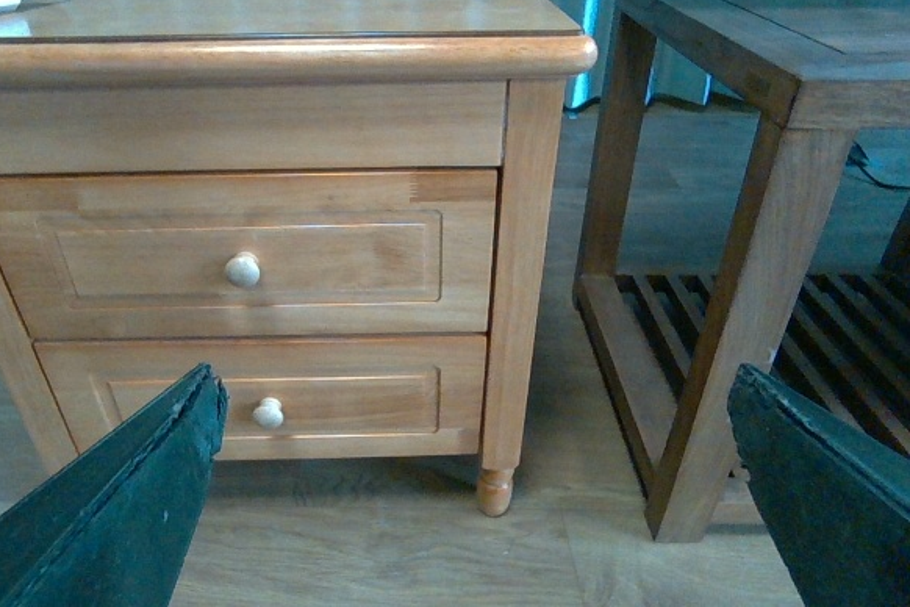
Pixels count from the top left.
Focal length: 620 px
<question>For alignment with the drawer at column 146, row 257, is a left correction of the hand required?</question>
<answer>Yes</answer>
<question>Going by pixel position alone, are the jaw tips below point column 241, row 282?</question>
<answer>Yes.</answer>
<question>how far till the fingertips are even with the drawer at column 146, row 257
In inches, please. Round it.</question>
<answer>12 inches more.</answer>
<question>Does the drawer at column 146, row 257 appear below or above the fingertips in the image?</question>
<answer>The drawer at column 146, row 257 appears above the fingertips in the image.</answer>
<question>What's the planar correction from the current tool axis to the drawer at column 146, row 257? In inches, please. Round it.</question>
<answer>Move 8 inches to the left and 7 inches down.</answer>
